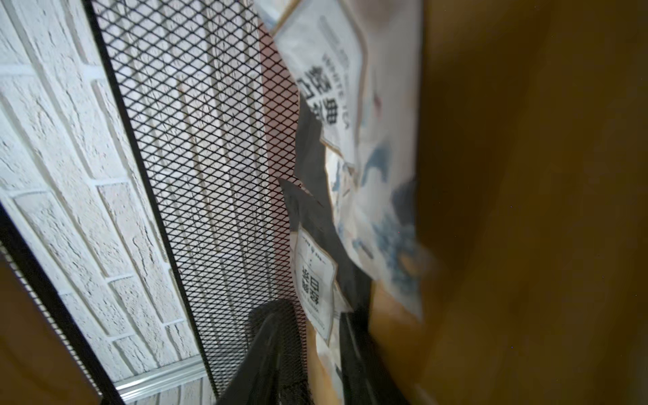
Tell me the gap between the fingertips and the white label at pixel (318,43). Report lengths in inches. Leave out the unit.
3.7

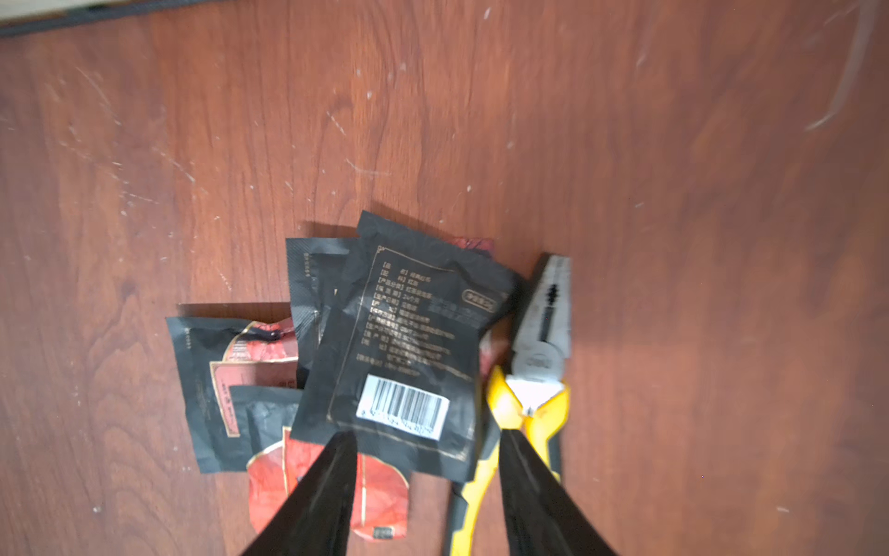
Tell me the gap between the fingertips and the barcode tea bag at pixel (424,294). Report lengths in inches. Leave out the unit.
2.1

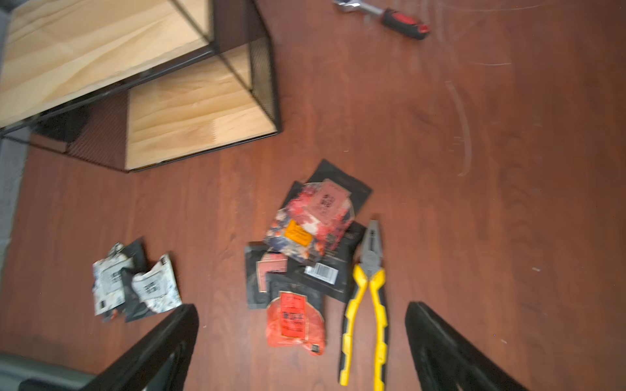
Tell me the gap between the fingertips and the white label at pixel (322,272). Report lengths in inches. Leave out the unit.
6.7

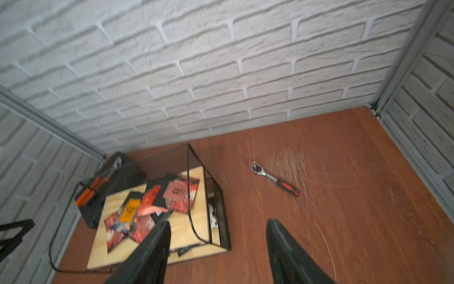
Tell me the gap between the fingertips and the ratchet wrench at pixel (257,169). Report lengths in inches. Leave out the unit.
17.4

